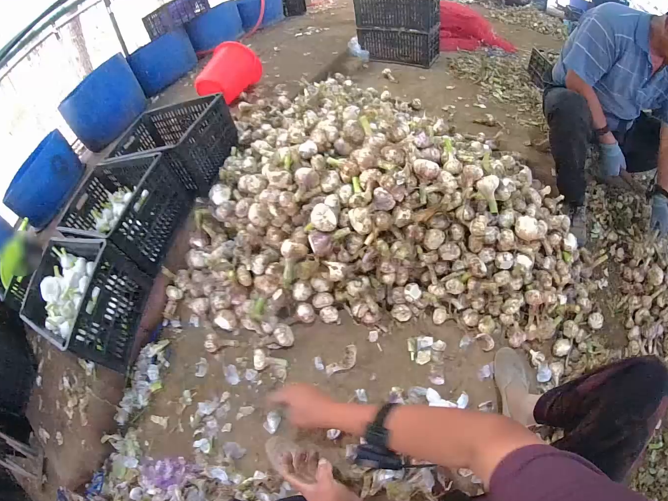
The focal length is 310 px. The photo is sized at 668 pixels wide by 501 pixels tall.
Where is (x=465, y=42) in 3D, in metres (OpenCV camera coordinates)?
(0.902, -1.516, 1.668)

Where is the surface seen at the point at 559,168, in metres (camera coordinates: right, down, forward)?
(0.734, -0.283, 0.774)

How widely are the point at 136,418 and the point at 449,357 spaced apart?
0.94 m

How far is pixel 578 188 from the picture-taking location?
2.386 feet

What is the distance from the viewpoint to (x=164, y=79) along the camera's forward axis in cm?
161.6

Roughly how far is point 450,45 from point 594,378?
209.6 centimetres

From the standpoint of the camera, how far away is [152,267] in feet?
2.57

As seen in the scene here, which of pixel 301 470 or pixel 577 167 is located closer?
pixel 301 470

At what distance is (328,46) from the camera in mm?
1530

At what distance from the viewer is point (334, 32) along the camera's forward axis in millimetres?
1729

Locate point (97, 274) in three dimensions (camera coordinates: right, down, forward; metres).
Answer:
(-0.576, 0.048, 0.573)

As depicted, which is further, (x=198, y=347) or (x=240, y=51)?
(x=240, y=51)

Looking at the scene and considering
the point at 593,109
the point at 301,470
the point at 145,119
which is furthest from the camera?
the point at 145,119

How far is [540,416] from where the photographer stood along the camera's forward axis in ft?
1.49

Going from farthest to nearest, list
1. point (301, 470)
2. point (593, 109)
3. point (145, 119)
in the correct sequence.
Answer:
1. point (145, 119)
2. point (593, 109)
3. point (301, 470)

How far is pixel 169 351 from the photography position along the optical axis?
796 mm

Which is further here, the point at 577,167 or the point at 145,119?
the point at 145,119

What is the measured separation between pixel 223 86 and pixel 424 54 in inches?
42.26

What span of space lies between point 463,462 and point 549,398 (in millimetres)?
354

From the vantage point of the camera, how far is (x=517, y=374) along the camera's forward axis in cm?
59.3

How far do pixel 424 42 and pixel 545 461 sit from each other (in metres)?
1.80

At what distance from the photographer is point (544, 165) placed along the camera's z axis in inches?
42.89

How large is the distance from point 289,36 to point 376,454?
2.42 metres
